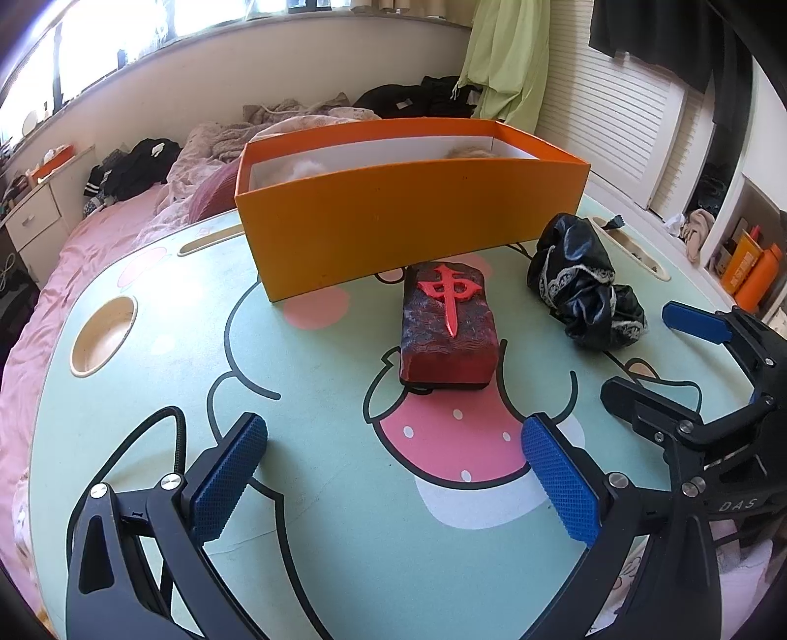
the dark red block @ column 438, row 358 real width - 3.8cm
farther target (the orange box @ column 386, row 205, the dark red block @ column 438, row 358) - The orange box
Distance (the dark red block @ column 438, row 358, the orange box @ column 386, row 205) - 8.8cm
